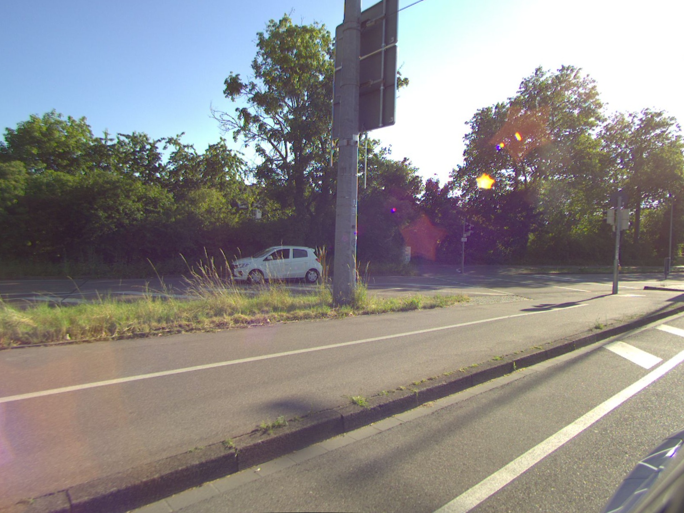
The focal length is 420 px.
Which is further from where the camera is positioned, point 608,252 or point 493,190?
point 608,252

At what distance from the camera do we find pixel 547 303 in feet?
39.3

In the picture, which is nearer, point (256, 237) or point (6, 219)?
point (6, 219)

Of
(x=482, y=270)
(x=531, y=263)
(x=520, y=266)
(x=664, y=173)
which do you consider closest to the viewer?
(x=482, y=270)

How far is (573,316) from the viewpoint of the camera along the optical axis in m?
9.15

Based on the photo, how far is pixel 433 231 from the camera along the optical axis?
3468 centimetres

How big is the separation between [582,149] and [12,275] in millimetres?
34693

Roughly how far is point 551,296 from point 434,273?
10.2m

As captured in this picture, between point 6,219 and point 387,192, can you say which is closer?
point 6,219

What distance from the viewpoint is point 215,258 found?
65.0 feet

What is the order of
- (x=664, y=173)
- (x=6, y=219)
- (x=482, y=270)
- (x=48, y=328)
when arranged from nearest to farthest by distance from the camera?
(x=48, y=328)
(x=6, y=219)
(x=482, y=270)
(x=664, y=173)

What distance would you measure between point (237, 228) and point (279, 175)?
367cm

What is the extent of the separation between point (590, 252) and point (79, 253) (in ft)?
140

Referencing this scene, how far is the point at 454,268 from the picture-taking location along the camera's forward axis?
94.6 ft

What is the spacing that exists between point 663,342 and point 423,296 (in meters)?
5.87

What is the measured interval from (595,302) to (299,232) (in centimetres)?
1397

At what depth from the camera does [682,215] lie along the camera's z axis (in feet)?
165

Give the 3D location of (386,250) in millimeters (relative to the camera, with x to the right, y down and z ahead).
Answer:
(2622, -363, 25720)

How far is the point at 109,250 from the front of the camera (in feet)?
59.0

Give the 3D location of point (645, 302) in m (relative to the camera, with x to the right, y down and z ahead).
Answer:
(8.22, 1.21, 12.19)

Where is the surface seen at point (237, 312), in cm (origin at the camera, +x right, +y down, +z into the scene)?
(-178, 92, 711)

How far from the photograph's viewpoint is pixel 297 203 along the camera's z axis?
22.7 m

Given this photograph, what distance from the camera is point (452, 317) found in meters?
8.73
